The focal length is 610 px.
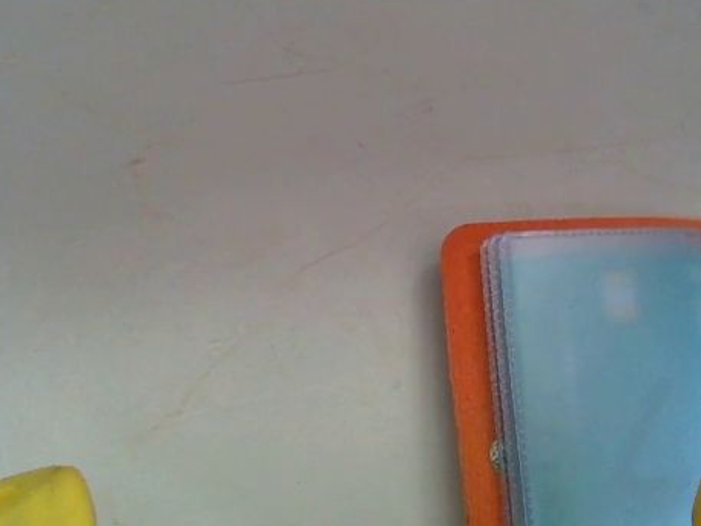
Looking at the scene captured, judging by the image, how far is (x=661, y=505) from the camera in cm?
13.1

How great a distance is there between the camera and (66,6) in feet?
0.476

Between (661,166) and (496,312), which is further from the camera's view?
(661,166)

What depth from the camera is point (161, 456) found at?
130 millimetres

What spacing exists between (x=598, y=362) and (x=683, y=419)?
25 mm

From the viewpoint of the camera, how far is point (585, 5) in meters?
0.163

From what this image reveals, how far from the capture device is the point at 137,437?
0.427ft

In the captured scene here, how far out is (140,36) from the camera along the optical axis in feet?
0.479

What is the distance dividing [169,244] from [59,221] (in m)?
0.024

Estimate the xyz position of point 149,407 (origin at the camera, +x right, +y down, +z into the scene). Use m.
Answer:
(-0.043, 0.031, 0.132)

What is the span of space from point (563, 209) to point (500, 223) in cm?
1.9

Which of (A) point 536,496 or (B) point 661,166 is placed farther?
(B) point 661,166

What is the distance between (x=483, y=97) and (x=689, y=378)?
3.36 inches

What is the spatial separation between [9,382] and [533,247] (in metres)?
0.117

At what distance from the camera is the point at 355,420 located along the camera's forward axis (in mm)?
136

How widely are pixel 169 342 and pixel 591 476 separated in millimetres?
98

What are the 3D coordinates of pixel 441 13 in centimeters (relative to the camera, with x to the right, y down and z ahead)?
(2.4, -6.5, 15.7)

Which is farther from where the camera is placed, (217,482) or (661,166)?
(661,166)

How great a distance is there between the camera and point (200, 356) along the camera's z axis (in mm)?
135

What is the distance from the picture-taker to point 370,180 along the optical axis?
14.7 centimetres

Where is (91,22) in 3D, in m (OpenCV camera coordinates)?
(-0.061, -0.057, 0.145)
